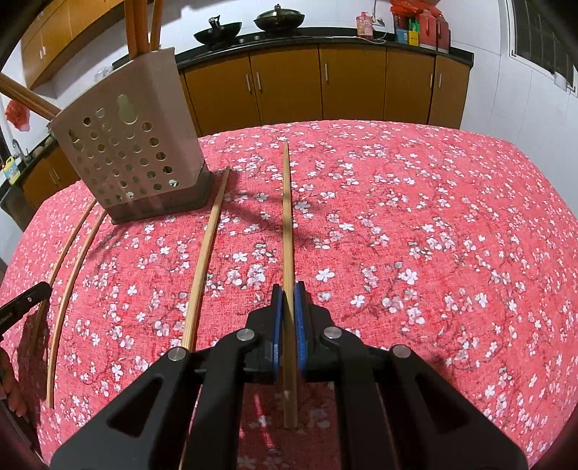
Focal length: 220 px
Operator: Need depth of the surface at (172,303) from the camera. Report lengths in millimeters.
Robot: 129 millimeters
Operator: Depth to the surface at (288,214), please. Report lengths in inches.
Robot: 6.6 inches
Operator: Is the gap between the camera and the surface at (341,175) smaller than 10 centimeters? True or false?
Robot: false
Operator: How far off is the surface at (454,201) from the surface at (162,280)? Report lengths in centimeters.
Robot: 25.8 centimeters
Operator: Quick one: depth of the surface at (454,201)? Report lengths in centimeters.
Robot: 16.7 centimeters
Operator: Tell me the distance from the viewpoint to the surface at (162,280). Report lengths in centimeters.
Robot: 14.2 centimeters
